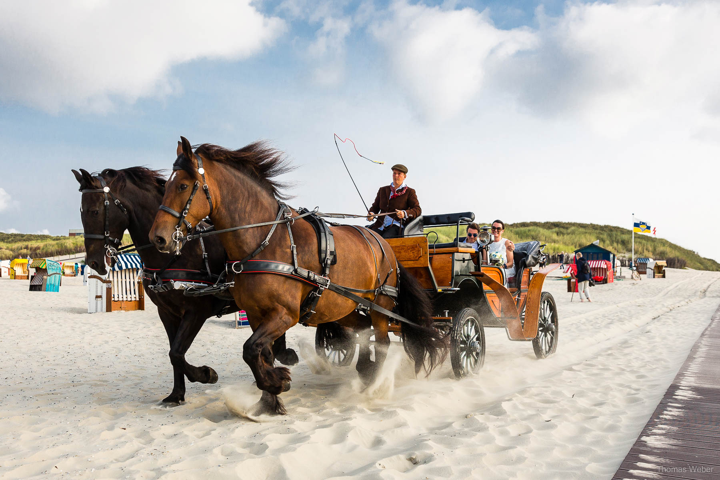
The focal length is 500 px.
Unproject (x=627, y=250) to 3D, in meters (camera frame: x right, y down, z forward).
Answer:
(29.08, 1.11, 54.81)

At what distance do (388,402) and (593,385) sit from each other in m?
2.32

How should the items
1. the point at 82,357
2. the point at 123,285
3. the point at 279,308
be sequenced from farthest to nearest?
the point at 123,285
the point at 82,357
the point at 279,308

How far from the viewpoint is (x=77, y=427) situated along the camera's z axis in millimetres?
4020

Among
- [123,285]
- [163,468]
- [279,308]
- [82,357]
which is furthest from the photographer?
[123,285]

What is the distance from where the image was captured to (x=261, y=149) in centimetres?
436

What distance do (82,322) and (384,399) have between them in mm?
9677

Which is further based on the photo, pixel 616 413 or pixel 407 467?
pixel 616 413

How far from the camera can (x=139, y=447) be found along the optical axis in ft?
11.6

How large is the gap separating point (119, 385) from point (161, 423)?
1989mm

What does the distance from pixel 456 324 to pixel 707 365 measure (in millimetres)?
3263

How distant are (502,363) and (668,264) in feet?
167

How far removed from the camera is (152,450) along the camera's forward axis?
3.46 metres

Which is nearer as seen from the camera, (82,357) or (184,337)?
(184,337)

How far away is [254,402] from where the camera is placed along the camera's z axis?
14.3 feet

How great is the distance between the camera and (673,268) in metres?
46.9

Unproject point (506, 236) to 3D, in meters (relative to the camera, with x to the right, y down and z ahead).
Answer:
(14.69, -0.34, 50.44)

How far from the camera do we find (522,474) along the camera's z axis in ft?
9.81

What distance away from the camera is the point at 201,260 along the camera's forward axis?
461 centimetres

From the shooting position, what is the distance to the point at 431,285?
19.6 feet

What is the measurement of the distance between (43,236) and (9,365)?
7485 centimetres

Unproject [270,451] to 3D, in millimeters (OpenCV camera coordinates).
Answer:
(-597, 1405, 3346)

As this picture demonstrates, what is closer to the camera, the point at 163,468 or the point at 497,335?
the point at 163,468
